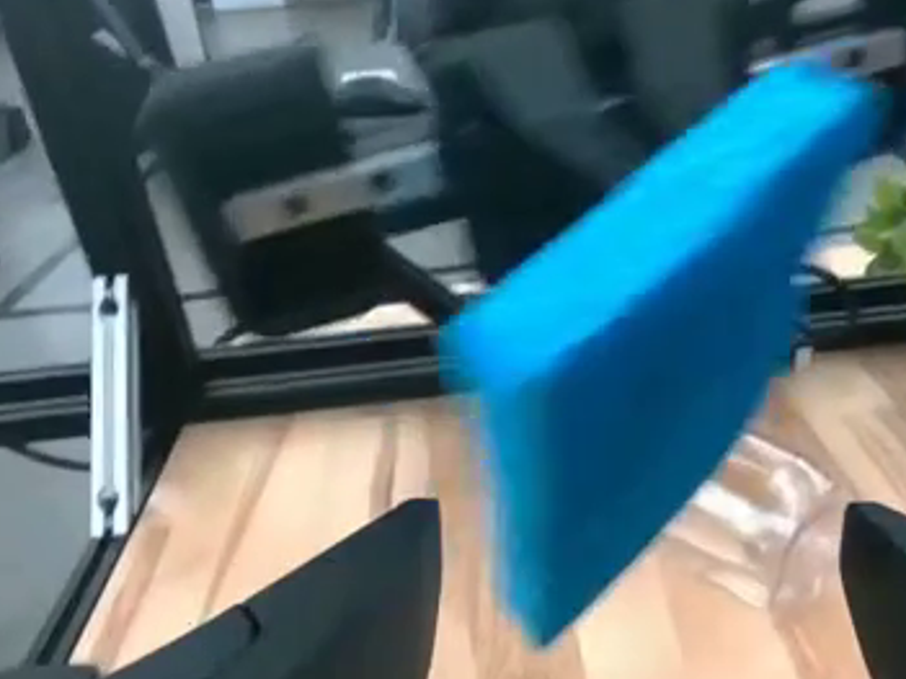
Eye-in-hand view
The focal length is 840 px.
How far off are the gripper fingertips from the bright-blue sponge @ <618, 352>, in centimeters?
The fingertips are 2.4cm from the bright-blue sponge @ <618, 352>.
